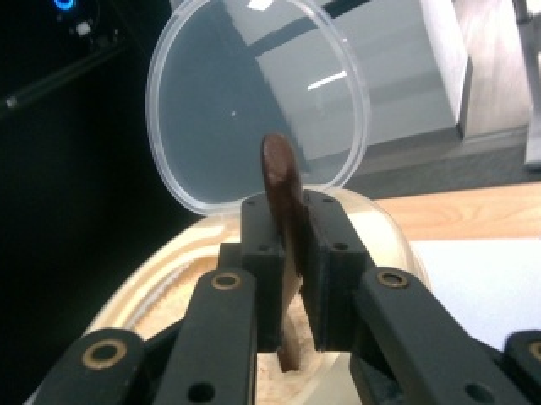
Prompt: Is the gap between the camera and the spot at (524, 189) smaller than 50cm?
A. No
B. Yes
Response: B. Yes

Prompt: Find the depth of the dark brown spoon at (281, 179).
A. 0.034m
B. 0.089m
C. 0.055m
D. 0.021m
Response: B. 0.089m

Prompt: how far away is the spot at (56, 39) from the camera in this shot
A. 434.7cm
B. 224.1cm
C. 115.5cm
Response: C. 115.5cm

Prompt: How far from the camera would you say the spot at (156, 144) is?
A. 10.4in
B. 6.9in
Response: A. 10.4in

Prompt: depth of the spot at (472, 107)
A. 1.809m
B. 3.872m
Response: A. 1.809m

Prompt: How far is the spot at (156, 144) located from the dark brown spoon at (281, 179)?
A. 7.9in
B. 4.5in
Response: A. 7.9in

